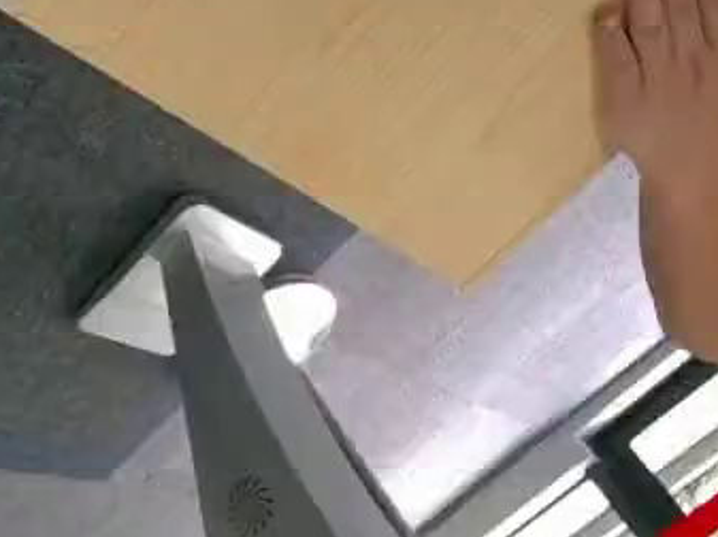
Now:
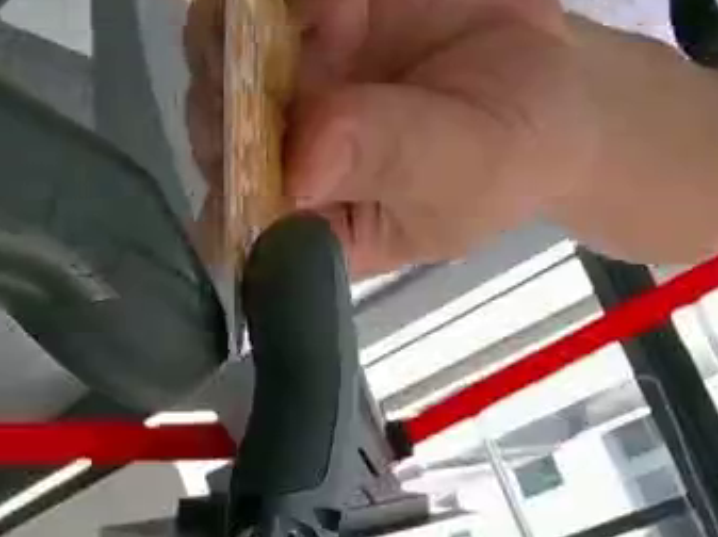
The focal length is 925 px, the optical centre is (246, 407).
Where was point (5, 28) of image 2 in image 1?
[81, 336]
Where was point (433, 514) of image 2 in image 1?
out of view
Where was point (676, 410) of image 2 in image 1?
out of view
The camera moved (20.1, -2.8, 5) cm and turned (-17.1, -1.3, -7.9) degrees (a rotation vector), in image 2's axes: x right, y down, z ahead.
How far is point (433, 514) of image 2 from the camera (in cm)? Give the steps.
In image 1: out of view, so can't triangulate
Estimated depth ≈ 132.1 cm
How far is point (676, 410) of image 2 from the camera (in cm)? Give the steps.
In image 1: out of view, so can't triangulate
Estimated depth ≈ 328.6 cm
